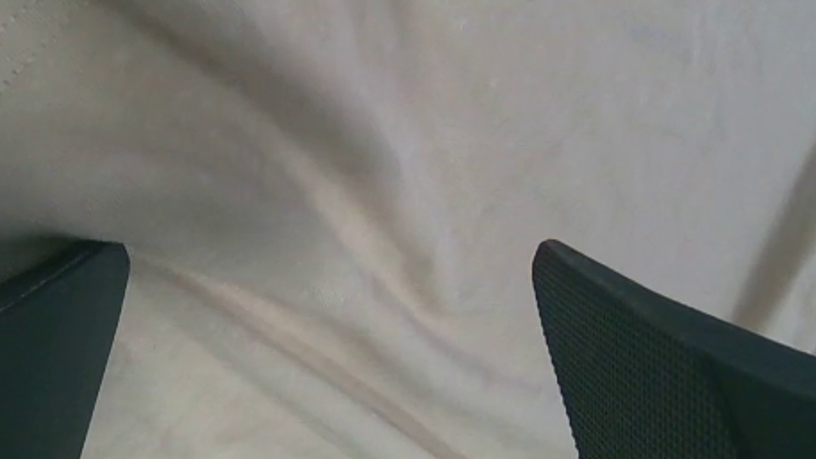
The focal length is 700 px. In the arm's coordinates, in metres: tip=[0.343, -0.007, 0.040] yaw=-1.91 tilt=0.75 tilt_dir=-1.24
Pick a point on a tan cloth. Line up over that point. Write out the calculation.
Tan cloth: pixel (329, 22)
Spot straight below the gripper: (257, 206)
Offset right in the picture ≈ 0.020 m
Offset up in the picture ≈ 0.042 m
Picture right, in the arm's axes = (cos(yaw), sin(yaw)) = (cos(-1.91), sin(-1.91)) = (-0.333, -0.943)
Picture up, in the arm's axes = (-sin(yaw), cos(yaw)) = (0.943, -0.333)
Move = offset right · picture right + offset up · picture up = 0.020 · (-0.333, -0.943) + 0.042 · (0.943, -0.333) = (0.033, -0.033) m
New position = tip + move = (0.343, -0.007) + (0.033, -0.033) = (0.376, -0.040) m
Distance to move = √(0.033² + (-0.033)²) = 0.047 m
Lined up to begin with (within 0.02 m)? 0.047 ≥ 0.02, so no
